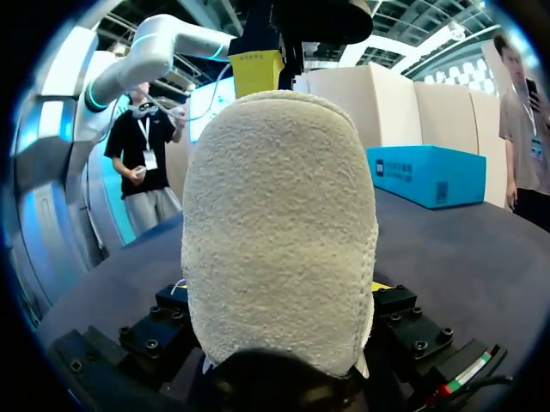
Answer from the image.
[request] how much behind the point at 143,282 is the point at 148,209
[cm] Answer in a sentence.
[reply] My estimate is 70.9 cm.
[request] What distance separates the point at 184,306 from the camera in cm? Tell me briefly.
[reply] Maybe 6.7 cm.
[request] Depth to the point at 396,109, please. [cm] Tell me briefly.
[reply] 136.3 cm from the camera.
[request] Work out how far the point at 148,287 is from the camera's viewpoint. [cm] Tell me briefly.
[reply] 14.7 cm.
[request] What is the depth value of the point at 168,208 in cm? Tell me briefly.
[reply] Around 101.8 cm.
[request] How far is the point at 378,246 from where the picture was taken in cm? Tell me briefly.
[reply] Somewhere near 20.8 cm.
